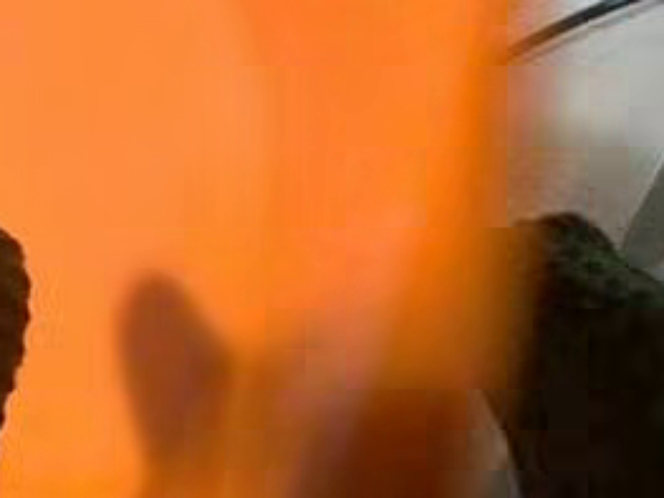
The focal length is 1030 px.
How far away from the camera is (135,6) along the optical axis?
0.476ft

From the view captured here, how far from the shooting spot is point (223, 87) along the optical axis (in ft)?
0.450

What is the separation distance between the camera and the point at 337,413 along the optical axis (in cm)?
7.8

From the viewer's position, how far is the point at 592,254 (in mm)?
90

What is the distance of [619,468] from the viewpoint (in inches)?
3.13

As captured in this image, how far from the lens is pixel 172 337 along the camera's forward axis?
0.434 feet

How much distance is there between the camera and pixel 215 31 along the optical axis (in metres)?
0.138

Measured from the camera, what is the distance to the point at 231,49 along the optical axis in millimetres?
137

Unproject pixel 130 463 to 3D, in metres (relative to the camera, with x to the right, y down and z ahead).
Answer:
(-0.026, 0.027, 0.127)

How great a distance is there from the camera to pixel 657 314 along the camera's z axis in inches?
3.22

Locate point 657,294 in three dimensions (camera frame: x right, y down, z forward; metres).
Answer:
(0.025, 0.003, 0.085)

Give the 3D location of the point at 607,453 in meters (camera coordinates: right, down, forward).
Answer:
(0.020, 0.015, 0.081)
